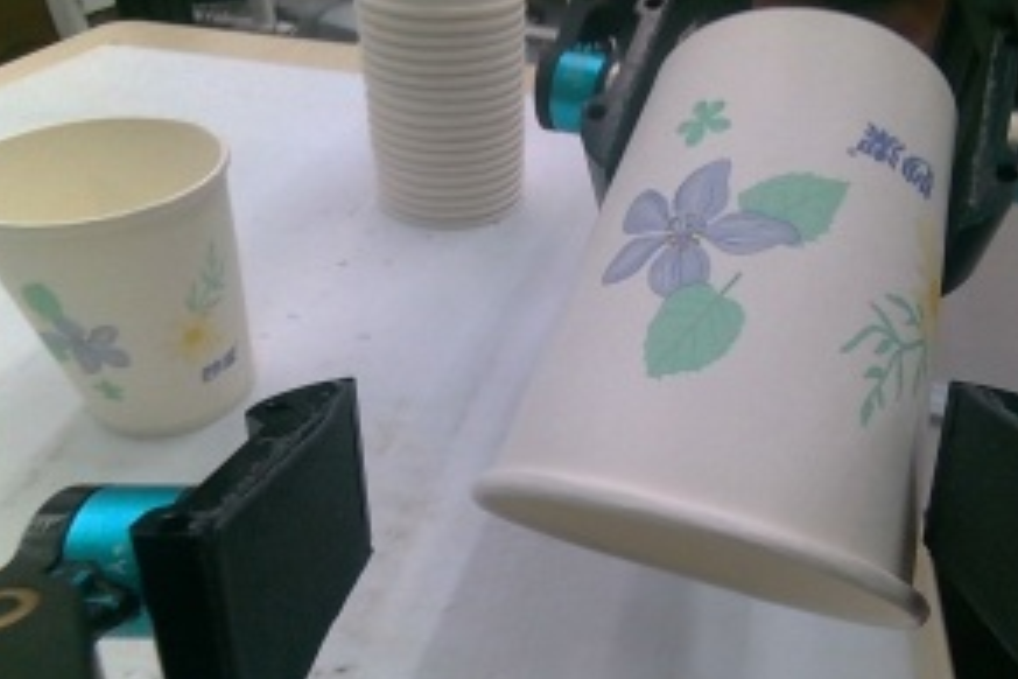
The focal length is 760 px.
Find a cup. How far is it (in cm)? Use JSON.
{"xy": [92, 222], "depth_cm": 18.8}
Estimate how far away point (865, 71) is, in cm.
11.4
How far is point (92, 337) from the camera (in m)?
0.213
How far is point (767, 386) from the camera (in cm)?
9.4
